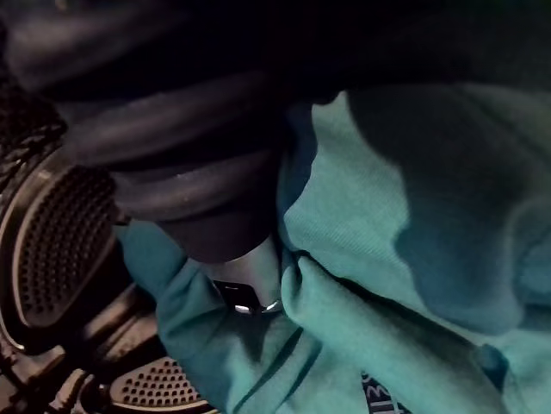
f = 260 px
Along the depth axis, the spot at <140, 386> lies beyond the spot at <510, 365> by 323 millimeters.
The distance separating the teal garment @ <386, 284> and the spot at <510, 365> is roughly 41 millimeters.
The spot at <486, 28> appears at a camera distance of 52 millimeters.
The actual distance between the spot at <449, 200> and the spot at <140, 386> is close to 484 millimeters.
